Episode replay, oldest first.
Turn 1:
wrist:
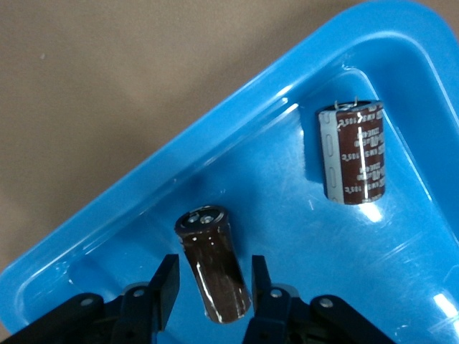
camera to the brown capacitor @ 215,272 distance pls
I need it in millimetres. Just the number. 143
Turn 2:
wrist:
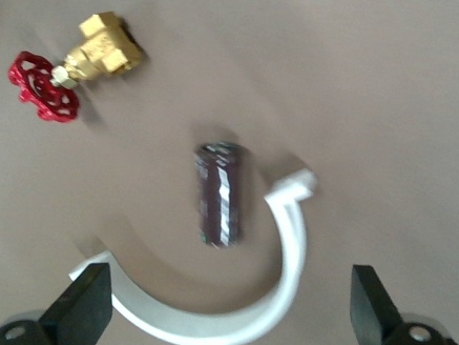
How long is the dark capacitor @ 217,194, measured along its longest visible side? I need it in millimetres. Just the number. 67
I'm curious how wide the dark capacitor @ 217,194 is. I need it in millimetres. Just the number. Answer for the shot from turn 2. 25
